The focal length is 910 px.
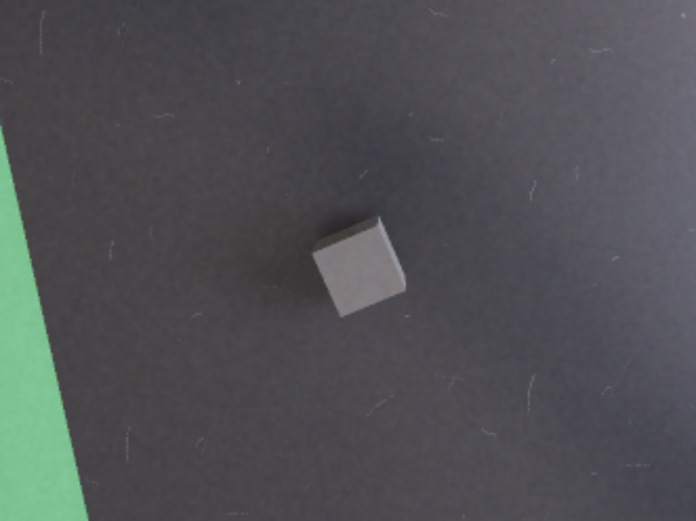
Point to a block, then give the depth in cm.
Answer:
(358,265), 30.7 cm

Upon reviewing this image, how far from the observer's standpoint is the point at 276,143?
0.325 meters

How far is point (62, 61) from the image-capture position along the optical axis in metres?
0.322

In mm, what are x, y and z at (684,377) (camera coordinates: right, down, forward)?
(125, 43, 335)

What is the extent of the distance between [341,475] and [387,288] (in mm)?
85

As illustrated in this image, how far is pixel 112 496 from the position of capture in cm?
35.4

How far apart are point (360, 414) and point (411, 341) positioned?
0.035 meters

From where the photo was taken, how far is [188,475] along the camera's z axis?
351mm

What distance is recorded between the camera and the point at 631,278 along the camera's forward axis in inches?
12.95

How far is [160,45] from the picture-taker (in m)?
0.319

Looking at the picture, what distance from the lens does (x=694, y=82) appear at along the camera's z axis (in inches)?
12.39

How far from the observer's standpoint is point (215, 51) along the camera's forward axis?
1.047 ft

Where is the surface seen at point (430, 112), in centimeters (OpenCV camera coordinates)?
(2.9, -5.2, 32.0)
